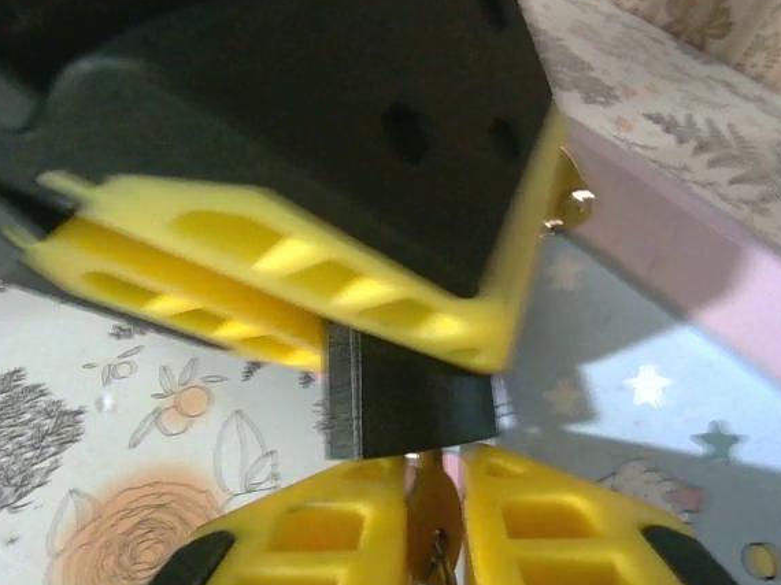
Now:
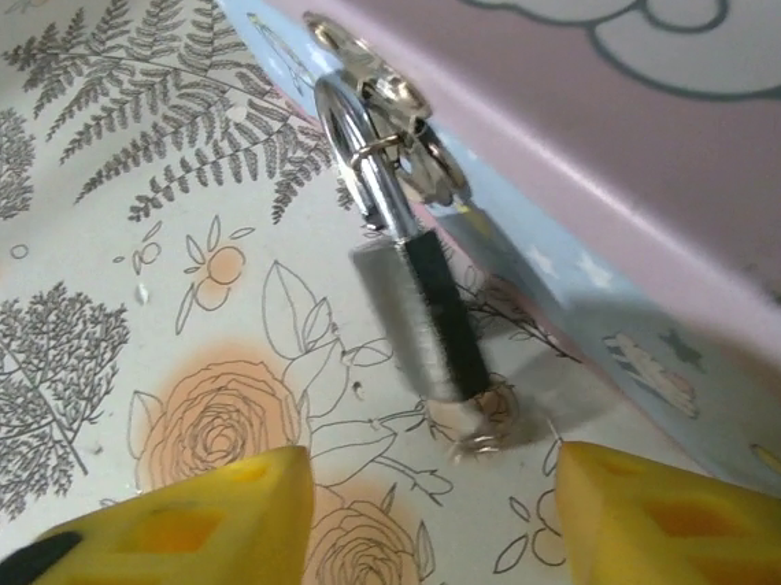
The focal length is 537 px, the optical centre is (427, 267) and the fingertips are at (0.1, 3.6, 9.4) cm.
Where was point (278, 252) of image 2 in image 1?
[241, 404]
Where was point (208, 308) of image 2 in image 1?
[167, 433]
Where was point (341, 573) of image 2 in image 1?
out of view
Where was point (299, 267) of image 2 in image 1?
[256, 421]
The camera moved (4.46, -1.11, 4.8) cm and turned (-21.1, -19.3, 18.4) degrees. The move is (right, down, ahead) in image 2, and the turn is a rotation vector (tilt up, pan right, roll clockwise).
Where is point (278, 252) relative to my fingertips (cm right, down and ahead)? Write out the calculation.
Match in image 1: (241, 404)
Lens distortion: small
Without the rotation = (241, 404) rotated by (21.1, 19.3, -18.4) degrees = (448, 222)
Parallax in x = 448 - 278 = 170 px
Pixels from centre = 448 - 427 = 21 px
Depth = (focal length × move right - pixels from centre × move ahead) / parallax = (537 × 4.46 - 21 × 4.8) / 170 = (2395.02 - 100.8) / 170 = 2294.22 / 170 = 13.5 cm
Right of the camera = (x - centre x) × depth / focal length = (278 - 427) × 13.5 / 537 = -3.7 cm
Down from the camera = (y - centre y) × depth / focal length = (252 - 267) × 13.5 / 537 = -0.4 cm
Offset = (right, down, depth) - fingertips = (-3.7, -0.4, 13.5) - (0.1, 3.6, 9.4) = (-3.8, -4.0, 4.1) cm
If I closed now, would that point be between the fingertips? no
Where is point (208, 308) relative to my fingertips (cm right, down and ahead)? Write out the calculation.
Match in image 1: (167, 433)
Lens distortion: small
Without the rotation = (167, 433) rotated by (21.1, 19.3, -18.4) degrees = (399, 263)
Parallax in x = 399 - 208 = 191 px
Pixels from centre = 399 - 427 = -28 px
Depth = (focal length × move right - pixels from centre × move ahead) / parallax = (537 × 4.46 - (-28) × 4.8) / 191 = (2395.02 - (-134.4)) / 191 = 2529.42 / 191 = 13.2 cm
Right of the camera = (x - centre x) × depth / focal length = (208 - 427) × 13.2 / 537 = -5.4 cm
Down from the camera = (y - centre y) × depth / focal length = (308 - 267) × 13.2 / 537 = 1.0 cm
Offset = (right, down, depth) - fingertips = (-5.4, 1.0, 13.2) - (0.1, 3.6, 9.4) = (-5.5, -2.6, 3.8) cm
If I closed now, would that point be between the fingertips? no
